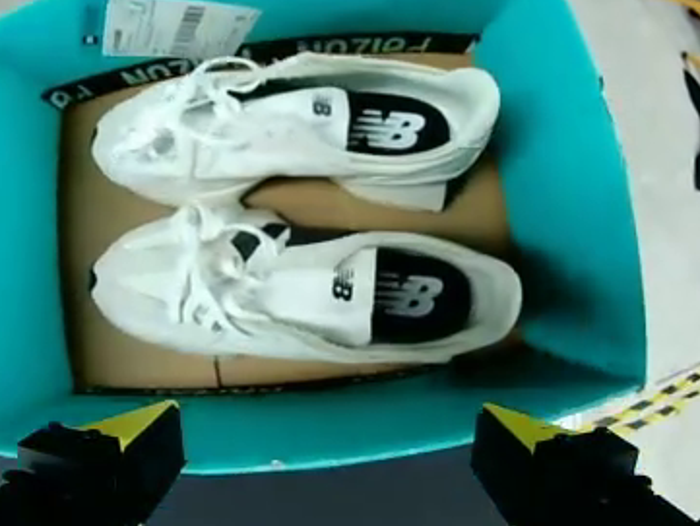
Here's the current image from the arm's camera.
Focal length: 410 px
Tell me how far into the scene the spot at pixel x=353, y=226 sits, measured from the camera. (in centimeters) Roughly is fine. Around 32 cm.
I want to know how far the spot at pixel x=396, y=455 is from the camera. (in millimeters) Around 164 mm.
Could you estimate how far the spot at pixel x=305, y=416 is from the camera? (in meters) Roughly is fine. Around 0.23 m.
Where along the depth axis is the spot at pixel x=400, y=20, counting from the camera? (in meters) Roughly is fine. Around 0.28 m.
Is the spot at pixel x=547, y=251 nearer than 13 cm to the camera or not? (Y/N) N.
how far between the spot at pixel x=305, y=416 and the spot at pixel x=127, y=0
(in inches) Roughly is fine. Around 11 in.
